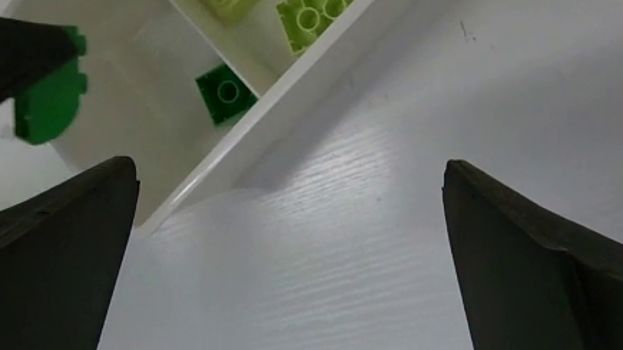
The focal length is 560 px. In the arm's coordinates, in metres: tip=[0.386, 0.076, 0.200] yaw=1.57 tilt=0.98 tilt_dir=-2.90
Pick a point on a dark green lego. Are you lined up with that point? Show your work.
Dark green lego: at (62, 86)
Where the gripper would land if lowered straight down: (409, 156)
Gap right in the picture ≈ -0.107 m
Gap up in the picture ≈ 0.029 m
Picture right, in the arm's axes = (cos(yaw), sin(yaw)) = (cos(1.57), sin(1.57)) = (0.001, 1.000)
Picture up, in the arm's axes = (-sin(yaw), cos(yaw)) = (-1.000, 0.001)
Move = gap right · picture right + gap up · picture up = -0.107 · (0.001, 1.000) + 0.029 · (-1.000, 0.001) = (-0.029, -0.107) m
Target = tip + move = (0.386, 0.076) + (-0.029, -0.107) = (0.357, -0.031) m
Length of the move = √((-0.029)² + (-0.107)²) = 0.111 m
Lined up (within 0.02 m)? 0.111 ≥ 0.02, so no
